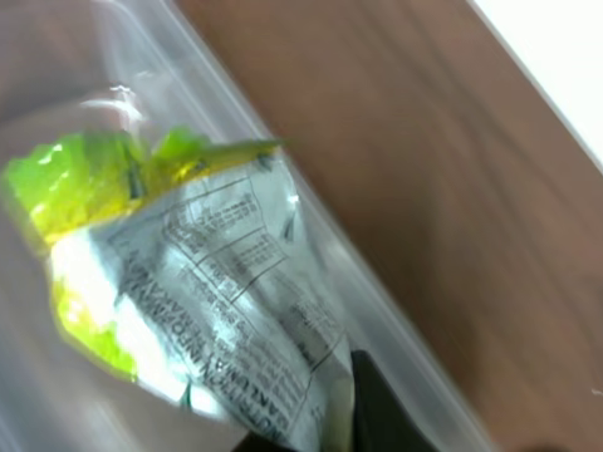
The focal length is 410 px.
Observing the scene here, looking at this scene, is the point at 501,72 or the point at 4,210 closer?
the point at 4,210

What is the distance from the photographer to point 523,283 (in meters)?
0.300

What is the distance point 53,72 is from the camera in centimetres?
25.5

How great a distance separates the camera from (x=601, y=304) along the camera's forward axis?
0.313 metres

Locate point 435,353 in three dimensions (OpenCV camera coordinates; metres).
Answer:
(0.089, 0.084, 0.263)

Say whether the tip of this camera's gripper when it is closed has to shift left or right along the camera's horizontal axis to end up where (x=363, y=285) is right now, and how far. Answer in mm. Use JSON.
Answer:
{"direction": "right", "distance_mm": 35}

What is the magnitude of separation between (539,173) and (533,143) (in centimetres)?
3.0

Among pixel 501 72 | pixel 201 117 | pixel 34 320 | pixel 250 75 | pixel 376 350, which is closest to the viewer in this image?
pixel 34 320

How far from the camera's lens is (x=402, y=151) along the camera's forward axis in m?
0.310

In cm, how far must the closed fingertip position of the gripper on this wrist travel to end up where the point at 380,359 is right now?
17.1

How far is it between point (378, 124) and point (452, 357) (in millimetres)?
178

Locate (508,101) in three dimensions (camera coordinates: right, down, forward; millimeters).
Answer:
(191, -115, 361)

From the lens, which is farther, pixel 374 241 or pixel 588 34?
pixel 588 34

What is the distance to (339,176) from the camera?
0.948ft

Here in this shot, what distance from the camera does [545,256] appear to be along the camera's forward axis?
1.029 ft

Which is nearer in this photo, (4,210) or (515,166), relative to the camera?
(4,210)

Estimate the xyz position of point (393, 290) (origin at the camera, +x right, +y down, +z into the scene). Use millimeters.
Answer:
(63, 44, 271)

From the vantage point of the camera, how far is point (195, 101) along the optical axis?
0.915ft

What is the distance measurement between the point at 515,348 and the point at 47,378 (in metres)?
0.287

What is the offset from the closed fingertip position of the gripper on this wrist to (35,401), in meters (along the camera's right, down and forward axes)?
(-0.133, 0.050, 0.109)

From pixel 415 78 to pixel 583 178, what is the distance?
184 millimetres

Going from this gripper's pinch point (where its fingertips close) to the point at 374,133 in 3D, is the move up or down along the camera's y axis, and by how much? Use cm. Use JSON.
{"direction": "up", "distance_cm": 10.4}

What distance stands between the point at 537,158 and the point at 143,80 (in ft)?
1.056

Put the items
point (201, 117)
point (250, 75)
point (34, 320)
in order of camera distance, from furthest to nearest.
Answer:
point (250, 75), point (201, 117), point (34, 320)

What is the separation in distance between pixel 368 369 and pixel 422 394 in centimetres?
20.0

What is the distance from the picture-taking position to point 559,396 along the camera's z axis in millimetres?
276

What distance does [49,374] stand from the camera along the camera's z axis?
208mm
